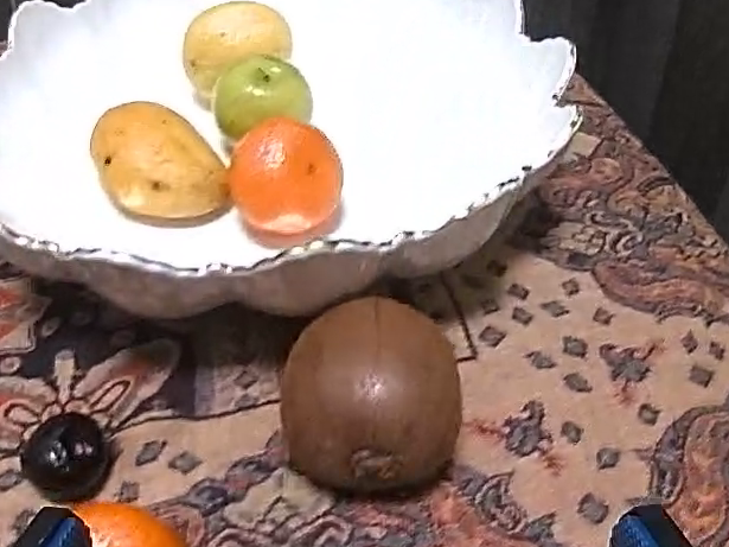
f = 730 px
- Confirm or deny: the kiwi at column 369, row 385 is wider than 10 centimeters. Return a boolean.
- False
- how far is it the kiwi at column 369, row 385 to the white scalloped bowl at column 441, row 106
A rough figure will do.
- Approximately 20 centimeters
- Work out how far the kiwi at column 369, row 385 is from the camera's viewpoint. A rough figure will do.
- Approximately 20 centimeters
